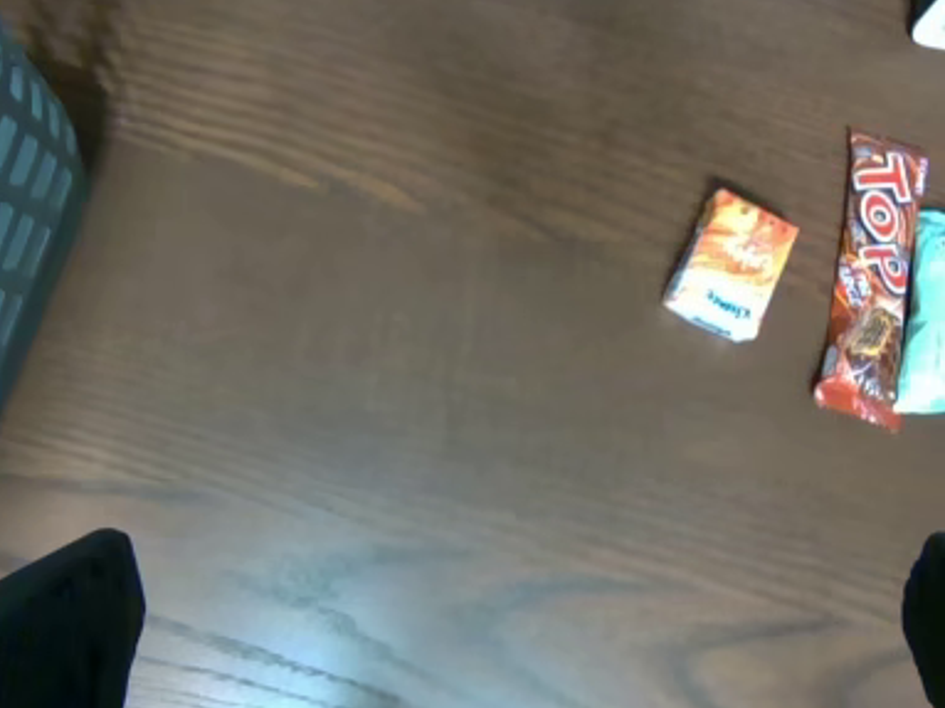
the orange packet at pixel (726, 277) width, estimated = 2.1 inches
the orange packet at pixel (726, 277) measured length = 3.0 inches
